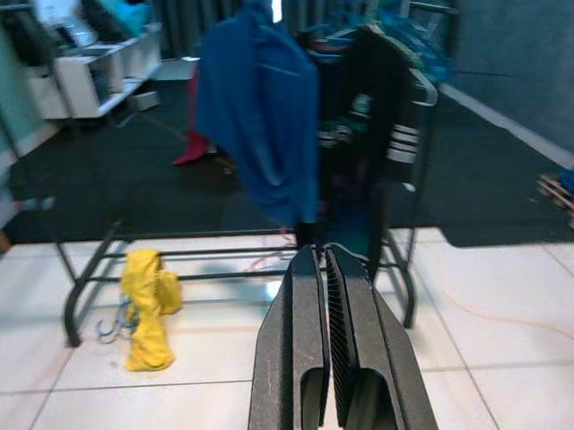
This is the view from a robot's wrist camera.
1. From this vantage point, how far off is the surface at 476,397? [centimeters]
approx. 95 centimeters
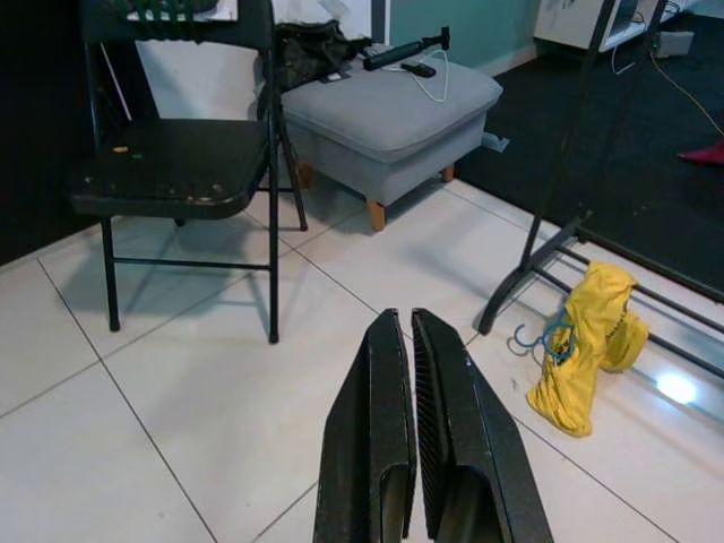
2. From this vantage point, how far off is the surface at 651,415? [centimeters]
approx. 94 centimeters
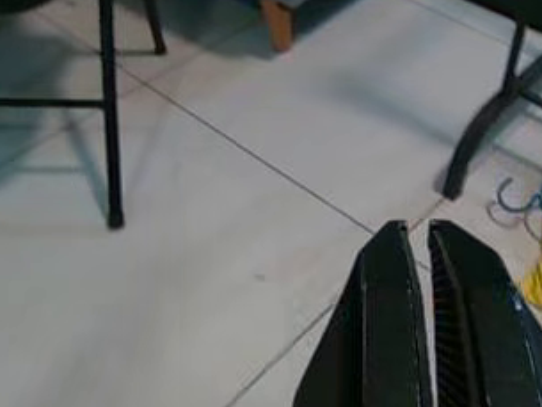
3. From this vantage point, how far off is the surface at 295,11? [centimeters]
approx. 140 centimeters
